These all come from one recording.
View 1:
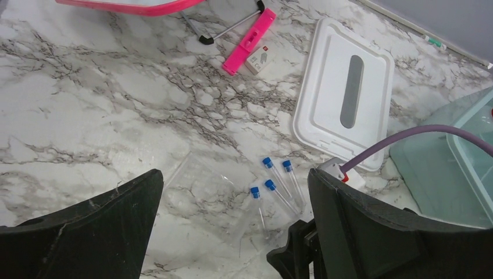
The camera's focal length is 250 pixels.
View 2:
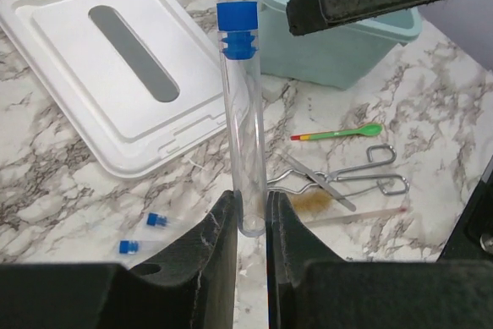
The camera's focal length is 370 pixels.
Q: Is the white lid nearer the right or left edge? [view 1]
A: right
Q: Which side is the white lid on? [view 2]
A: left
